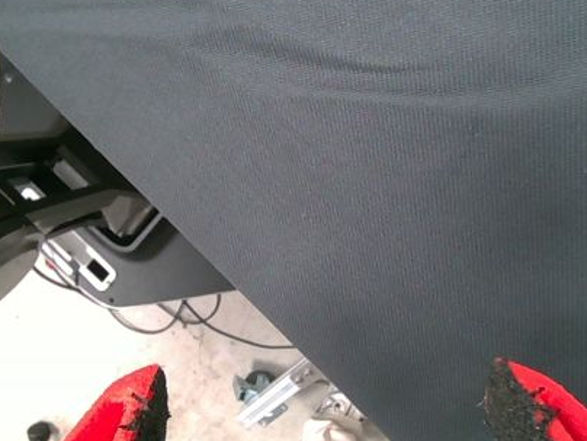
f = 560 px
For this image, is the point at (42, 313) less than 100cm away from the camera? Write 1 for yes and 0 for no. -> 0
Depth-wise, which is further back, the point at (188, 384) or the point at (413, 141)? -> The point at (188, 384) lies farther out.
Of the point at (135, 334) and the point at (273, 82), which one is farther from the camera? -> Farther: the point at (135, 334)
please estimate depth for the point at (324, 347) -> The depth is 19.1cm.
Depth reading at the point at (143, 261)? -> 92.1cm.
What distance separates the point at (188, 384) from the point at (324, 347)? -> I'd say 138.8cm.
